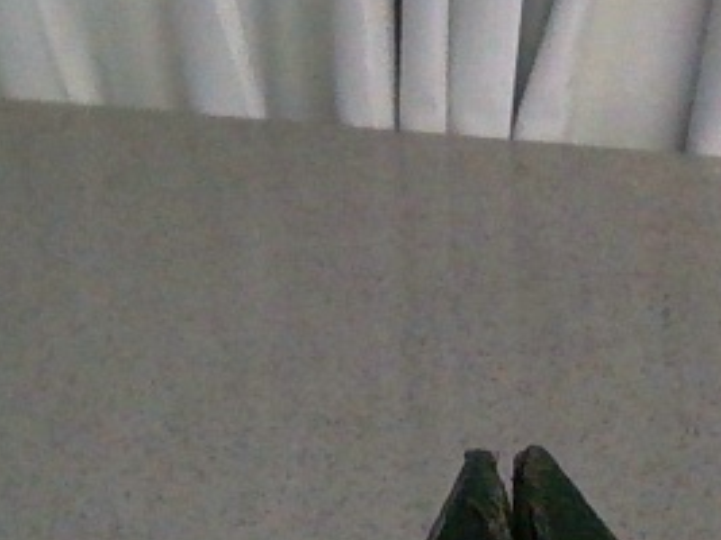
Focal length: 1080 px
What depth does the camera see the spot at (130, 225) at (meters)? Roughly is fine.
0.59 m.

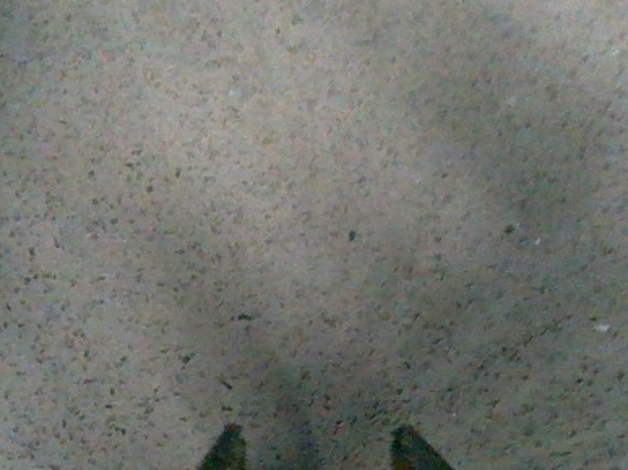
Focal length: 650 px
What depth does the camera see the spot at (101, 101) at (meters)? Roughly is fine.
0.27 m.

